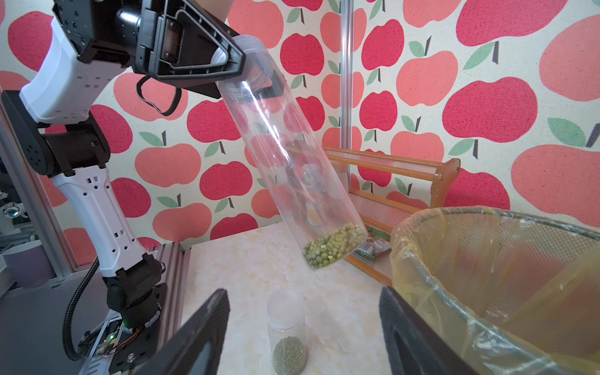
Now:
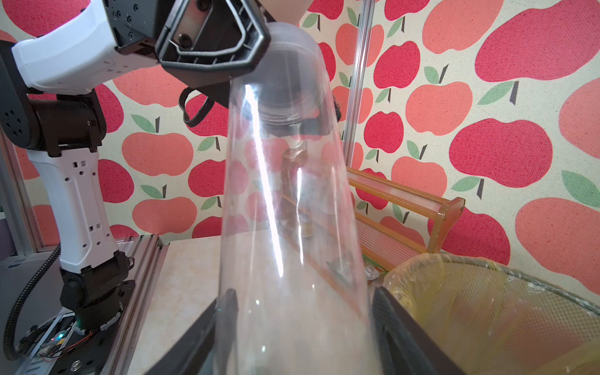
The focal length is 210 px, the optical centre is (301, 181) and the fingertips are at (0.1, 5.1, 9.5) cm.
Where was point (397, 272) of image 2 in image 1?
[402, 225]
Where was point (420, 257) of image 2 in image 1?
[422, 212]
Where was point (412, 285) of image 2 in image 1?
[416, 235]
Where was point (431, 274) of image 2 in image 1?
[433, 225]
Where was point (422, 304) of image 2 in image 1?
[429, 254]
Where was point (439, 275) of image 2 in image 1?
[441, 226]
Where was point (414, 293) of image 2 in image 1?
[420, 242]
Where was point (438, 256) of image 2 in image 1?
[438, 210]
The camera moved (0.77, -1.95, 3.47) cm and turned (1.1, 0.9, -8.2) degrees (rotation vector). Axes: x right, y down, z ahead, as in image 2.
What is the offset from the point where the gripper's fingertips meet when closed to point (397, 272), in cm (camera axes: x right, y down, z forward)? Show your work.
In image 1: (402, 225)
Lens distortion: small, but non-square pixels can throw off triangulation
Estimated depth ≈ 24.0 cm
Right of the camera ≈ 11.0 cm
Down from the camera ≈ 9.7 cm
From the fingertips = (right, down, depth) − fingertips = (11.0, 9.7, 24.0) − (0.1, 5.1, 9.5) = (10.9, 4.6, 14.5) cm
Between the fingers? no
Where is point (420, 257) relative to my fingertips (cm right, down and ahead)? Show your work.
In image 1: (422, 212)
Lens distortion: small, but non-square pixels can throw off triangulation
Estimated depth ≈ 27.1 cm
Right of the camera ≈ 15.4 cm
Down from the camera ≈ 9.3 cm
From the fingertips = (right, down, depth) − fingertips = (15.4, 9.3, 27.1) − (0.1, 5.1, 9.5) = (15.3, 4.2, 17.6) cm
Between the fingers? no
